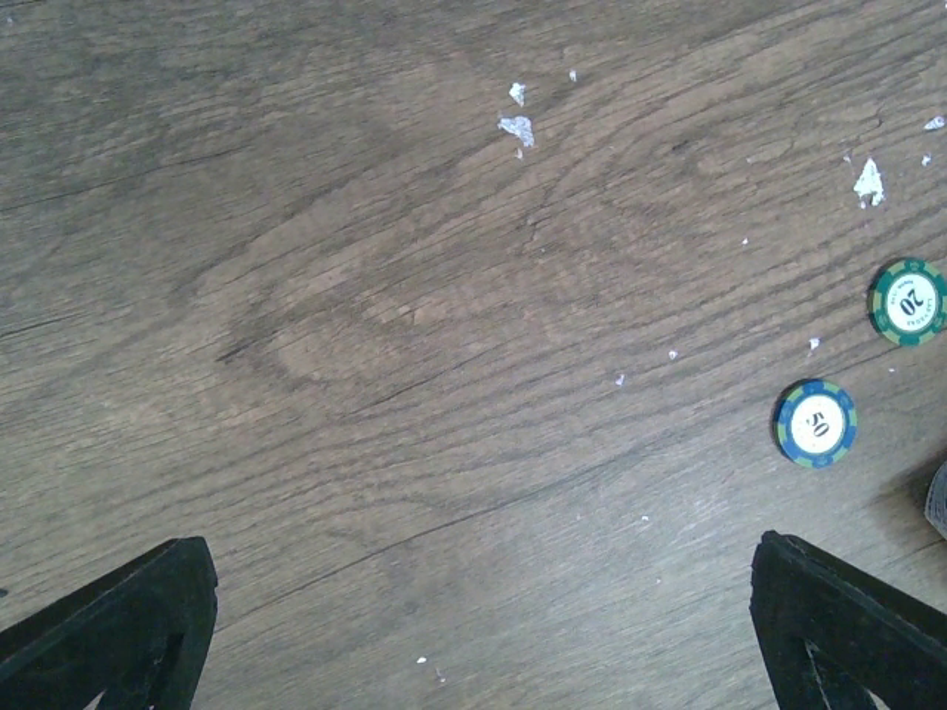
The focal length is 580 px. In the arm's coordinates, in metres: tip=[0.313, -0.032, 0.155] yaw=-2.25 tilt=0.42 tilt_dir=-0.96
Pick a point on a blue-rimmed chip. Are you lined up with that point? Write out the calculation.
Blue-rimmed chip: pixel (817, 420)
Where the gripper would land: (439, 435)
Gap right in the image ≈ 0.171 m
Gap up in the image ≈ 0.001 m
Image right, in the arm's axes = (cos(yaw), sin(yaw)) = (cos(-2.25), sin(-2.25)) = (-0.628, -0.778)
Image up, in the arm's axes = (-sin(yaw), cos(yaw)) = (0.778, -0.628)
Move = gap right * image right + gap up * image up = 0.171 * (-0.628, -0.778) + 0.001 * (0.778, -0.628) = (-0.107, -0.134) m
Target = tip + move = (0.313, -0.032) + (-0.107, -0.134) = (0.206, -0.166) m
Distance to move = sqrt((-0.107)^2 + (-0.134)^2) = 0.171 m
Lined up (within 0.02 m)? 0.171 >= 0.02, so no
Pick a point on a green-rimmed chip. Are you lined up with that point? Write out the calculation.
Green-rimmed chip: pixel (909, 292)
Where the gripper would land: (439, 435)
Gap right in the image ≈ 0.217 m
Gap up in the image ≈ 0.059 m
Image right, in the arm's axes = (cos(yaw), sin(yaw)) = (cos(-2.25), sin(-2.25)) = (-0.628, -0.778)
Image up, in the arm's axes = (-sin(yaw), cos(yaw)) = (0.778, -0.628)
Move = gap right * image right + gap up * image up = 0.217 * (-0.628, -0.778) + 0.059 * (0.778, -0.628) = (-0.090, -0.206) m
Target = tip + move = (0.313, -0.032) + (-0.090, -0.206) = (0.223, -0.238) m
Distance to move = sqrt((-0.090)^2 + (-0.206)^2) = 0.225 m
Lined up (within 0.02 m)? 0.225 >= 0.02, so no
